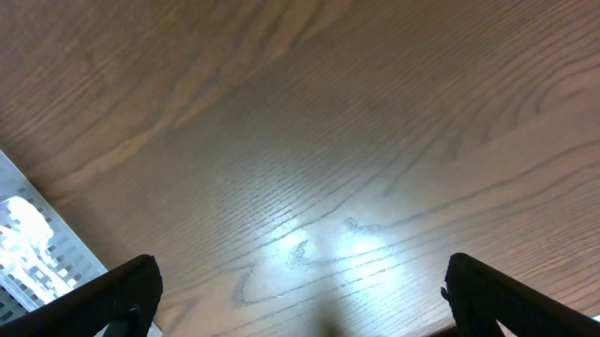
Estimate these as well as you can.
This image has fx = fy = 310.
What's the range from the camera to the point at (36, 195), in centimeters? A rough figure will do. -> 34 centimeters.
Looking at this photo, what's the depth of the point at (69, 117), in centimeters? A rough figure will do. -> 31 centimeters.
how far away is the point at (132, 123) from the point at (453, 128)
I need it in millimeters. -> 323 millimeters.
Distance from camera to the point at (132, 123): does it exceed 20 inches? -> Nope.
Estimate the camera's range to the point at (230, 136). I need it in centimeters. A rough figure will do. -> 31 centimeters.
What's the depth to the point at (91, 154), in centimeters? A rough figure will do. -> 32 centimeters.
